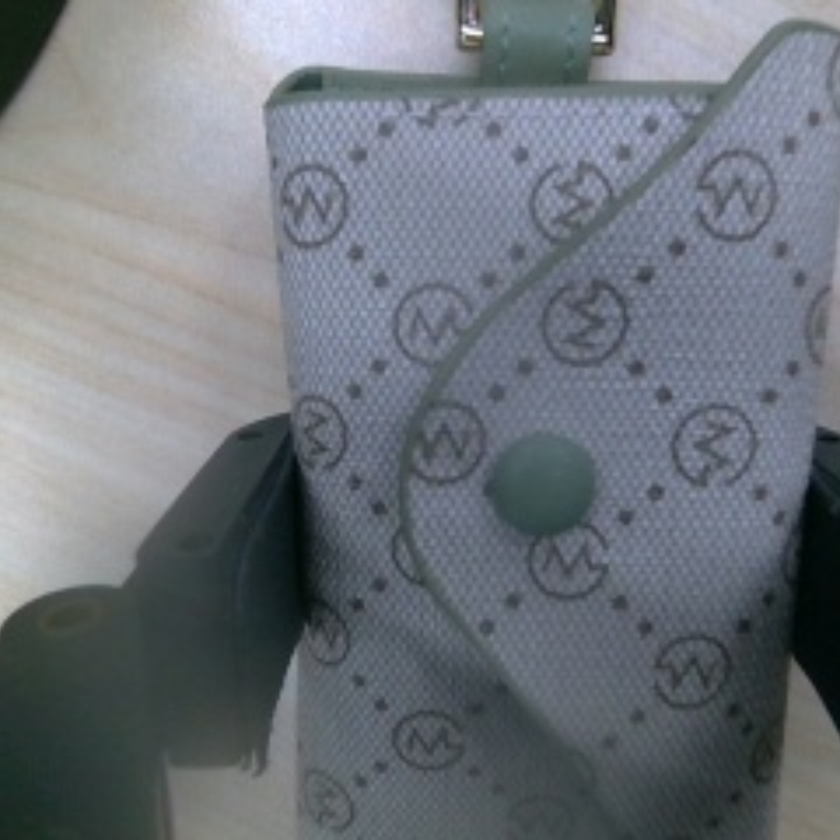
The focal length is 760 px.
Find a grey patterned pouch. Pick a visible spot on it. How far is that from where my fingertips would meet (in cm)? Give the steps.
Where the fingertips would meet: at (520, 477), depth ≈ 11.2 cm
Grey patterned pouch: at (558, 243), depth ≈ 6.6 cm
Ahead = object depth − fingertip depth = 6.6 − 11.2 = -4.6 cm
Right of the fingertips ≈ 0.0 cm
Down from the fingertips ≈ -2.4 cm
Straight-line distance = √(ahead² + right² + down²) = √((-4.6)² + 0.0² + (-2.4)²) = 5.2 cm
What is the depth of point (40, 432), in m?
0.111
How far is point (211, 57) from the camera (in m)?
0.097
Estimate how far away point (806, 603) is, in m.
0.079
